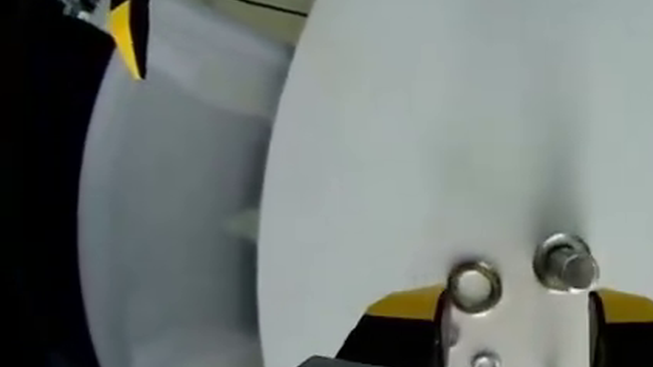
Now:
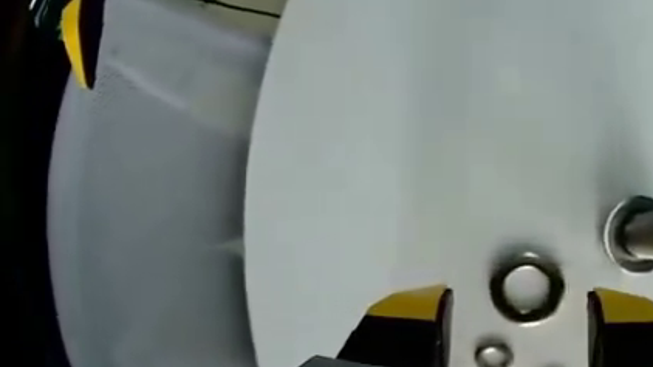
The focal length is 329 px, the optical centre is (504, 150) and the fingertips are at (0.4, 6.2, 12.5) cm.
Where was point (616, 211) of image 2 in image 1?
[546, 242]
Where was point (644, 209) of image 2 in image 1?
[567, 245]
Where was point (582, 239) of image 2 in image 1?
[519, 258]
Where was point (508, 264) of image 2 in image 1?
[459, 269]
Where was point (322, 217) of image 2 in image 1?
[327, 219]
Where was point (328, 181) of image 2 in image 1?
[335, 189]
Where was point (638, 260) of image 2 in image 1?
[557, 282]
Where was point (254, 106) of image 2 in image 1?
[275, 110]
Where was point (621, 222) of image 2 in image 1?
[547, 252]
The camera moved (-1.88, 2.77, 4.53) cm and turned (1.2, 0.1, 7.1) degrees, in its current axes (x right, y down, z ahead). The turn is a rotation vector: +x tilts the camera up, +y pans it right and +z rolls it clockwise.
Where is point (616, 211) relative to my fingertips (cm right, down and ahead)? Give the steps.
Same point in image 1: (546, 242)
Lens distortion: small
With the camera's turn undone = (546, 242) rotated by (-1.2, -0.1, -7.1) degrees = (557, 244)
Disparity in x = 557 − 616 = -59 px
Pixels from centre = 557 − 504 = 53 px
Depth = (focal length × move right − pixels from centre × move ahead) ÷ disparity = (329 × (-1.88) − 53 × 4.53) ÷ (-59) = (-618.52 − 240.09) ÷ (-59) = -858.61 ÷ (-59) = 14.6 cm
Right of the camera ≈ 5.2 cm
Down from the camera ≈ 2.8 cm
Offset = (right, down, depth) − fingertips = (5.2, 2.8, 14.6) − (0.4, 6.2, 12.5) = (4.8, -3.4, 2.1) cm
Between the fingers? no
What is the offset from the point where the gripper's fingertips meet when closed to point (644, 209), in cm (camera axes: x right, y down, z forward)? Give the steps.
Same point in image 1: (567, 245)
Lens distortion: too large to triangulate
Depth by eye ≈ 13.9 cm
Right of the camera ≈ 6.4 cm
Down from the camera ≈ 2.7 cm
Offset = (right, down, depth) − fingertips = (6.4, 2.7, 13.9) − (0.4, 6.2, 12.5) = (6.0, -3.5, 1.4) cm
Between the fingers? no
